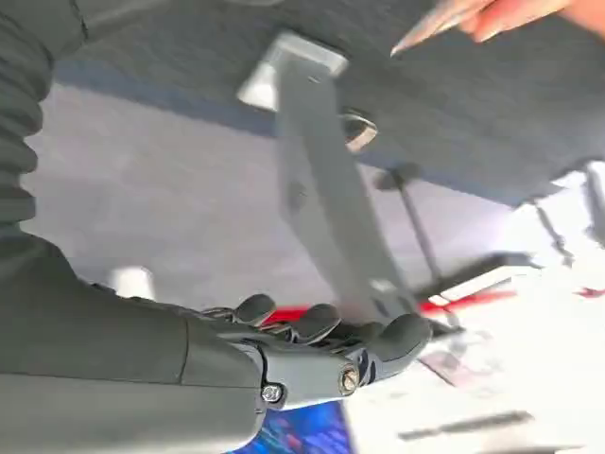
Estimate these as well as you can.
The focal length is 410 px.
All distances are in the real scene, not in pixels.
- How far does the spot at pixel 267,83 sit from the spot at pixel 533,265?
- approximately 4.73 meters
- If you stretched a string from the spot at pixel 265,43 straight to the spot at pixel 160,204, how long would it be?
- approximately 1.04 meters
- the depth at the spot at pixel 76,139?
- approximately 1.51 meters
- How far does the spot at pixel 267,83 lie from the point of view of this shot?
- approximately 1.47 meters
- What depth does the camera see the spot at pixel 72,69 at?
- approximately 1.25 meters
